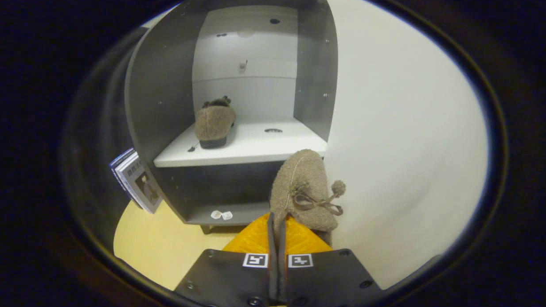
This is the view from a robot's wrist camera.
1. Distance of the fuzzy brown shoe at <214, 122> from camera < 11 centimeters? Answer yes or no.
No.
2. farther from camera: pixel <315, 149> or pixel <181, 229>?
pixel <181, 229>
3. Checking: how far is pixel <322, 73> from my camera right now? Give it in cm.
26.4
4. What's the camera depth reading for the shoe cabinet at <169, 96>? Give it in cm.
24.5
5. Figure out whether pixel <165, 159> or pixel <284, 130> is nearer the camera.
pixel <165, 159>
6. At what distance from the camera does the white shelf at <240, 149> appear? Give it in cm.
25.2
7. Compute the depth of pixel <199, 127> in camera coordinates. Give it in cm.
22.3
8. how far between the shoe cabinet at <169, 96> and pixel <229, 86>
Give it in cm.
20.8
